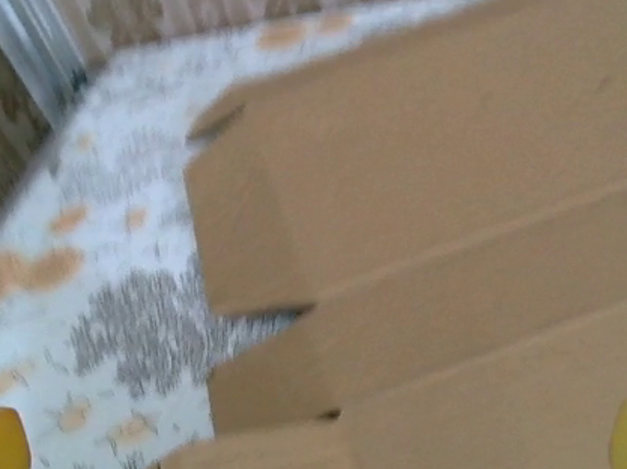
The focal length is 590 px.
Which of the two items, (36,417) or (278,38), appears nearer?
(36,417)

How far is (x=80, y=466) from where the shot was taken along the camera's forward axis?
220 millimetres

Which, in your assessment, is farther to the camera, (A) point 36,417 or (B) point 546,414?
(A) point 36,417

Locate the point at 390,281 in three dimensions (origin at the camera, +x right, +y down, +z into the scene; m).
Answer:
(0.031, 0.019, 0.240)

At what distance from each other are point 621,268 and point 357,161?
0.13 meters

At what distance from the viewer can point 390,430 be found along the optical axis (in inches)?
7.45

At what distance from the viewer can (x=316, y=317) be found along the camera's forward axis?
0.768ft

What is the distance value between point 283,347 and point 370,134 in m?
0.14

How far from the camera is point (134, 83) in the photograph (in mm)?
441

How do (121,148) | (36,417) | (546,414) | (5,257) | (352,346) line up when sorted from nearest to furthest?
1. (546,414)
2. (352,346)
3. (36,417)
4. (5,257)
5. (121,148)

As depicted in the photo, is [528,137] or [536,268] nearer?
[536,268]

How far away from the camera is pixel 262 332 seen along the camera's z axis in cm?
24.6

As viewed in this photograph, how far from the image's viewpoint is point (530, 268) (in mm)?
229

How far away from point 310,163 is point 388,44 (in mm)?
118

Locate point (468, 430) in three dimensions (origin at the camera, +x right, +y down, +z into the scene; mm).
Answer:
(49, 62, 185)

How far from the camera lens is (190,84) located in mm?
418

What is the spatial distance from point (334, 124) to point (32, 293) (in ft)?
0.60

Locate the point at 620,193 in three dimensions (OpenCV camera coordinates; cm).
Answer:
(12.7, -1.7, 24.2)

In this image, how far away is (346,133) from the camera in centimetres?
31.5

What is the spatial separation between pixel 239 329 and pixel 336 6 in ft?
1.04

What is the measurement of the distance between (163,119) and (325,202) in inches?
6.54

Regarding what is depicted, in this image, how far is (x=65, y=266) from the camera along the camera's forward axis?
305 millimetres

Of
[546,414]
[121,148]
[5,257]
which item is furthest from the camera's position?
[121,148]
